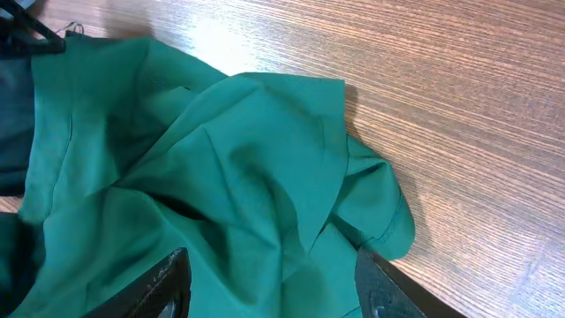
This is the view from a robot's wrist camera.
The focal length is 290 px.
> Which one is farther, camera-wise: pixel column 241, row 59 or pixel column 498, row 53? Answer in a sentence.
Out of pixel column 241, row 59 and pixel column 498, row 53, the one further from the camera is pixel column 241, row 59.
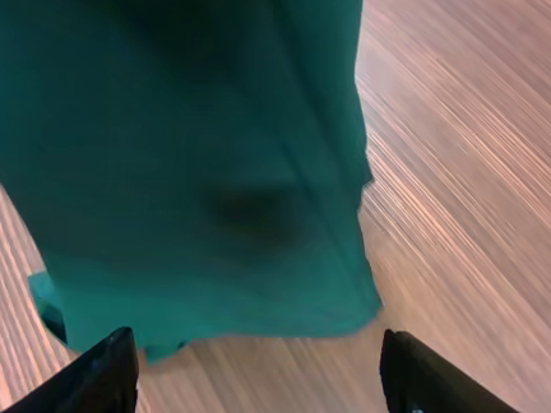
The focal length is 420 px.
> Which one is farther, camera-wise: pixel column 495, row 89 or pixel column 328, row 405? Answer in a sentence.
Out of pixel column 495, row 89 and pixel column 328, row 405, the one further from the camera is pixel column 495, row 89.
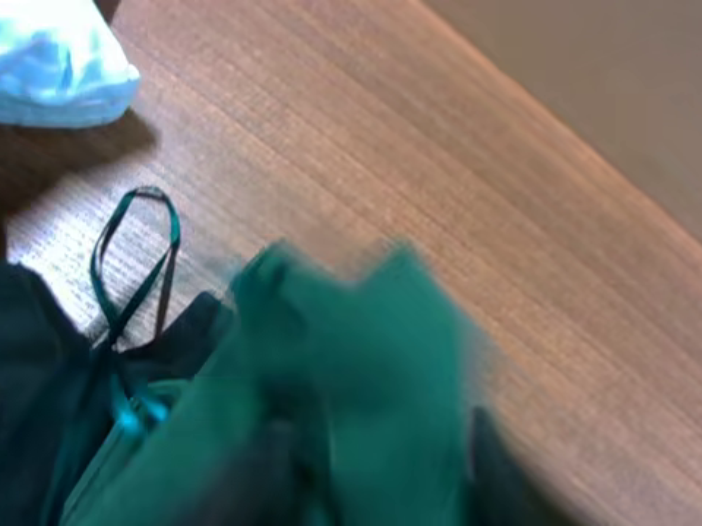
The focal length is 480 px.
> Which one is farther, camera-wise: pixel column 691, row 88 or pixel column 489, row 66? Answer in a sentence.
Out of pixel column 691, row 88 and pixel column 489, row 66, the one further from the camera is pixel column 489, row 66.
